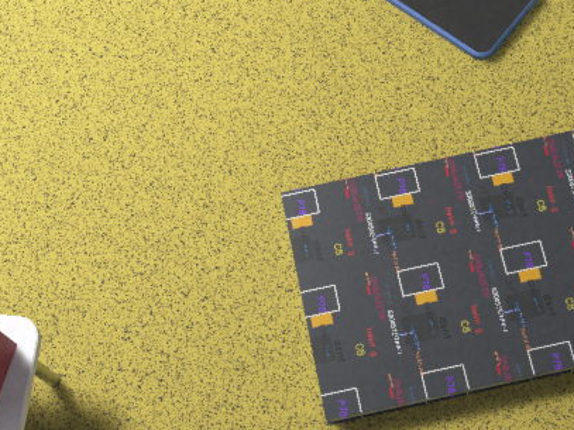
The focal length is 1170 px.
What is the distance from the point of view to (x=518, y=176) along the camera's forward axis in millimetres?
706

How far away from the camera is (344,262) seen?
27.51 inches

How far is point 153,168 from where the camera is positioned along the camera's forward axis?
2.466 feet

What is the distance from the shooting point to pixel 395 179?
2.342 ft

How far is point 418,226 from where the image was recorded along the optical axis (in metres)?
0.702

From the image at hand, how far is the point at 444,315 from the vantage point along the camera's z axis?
681 millimetres

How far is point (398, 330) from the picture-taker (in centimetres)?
68.1
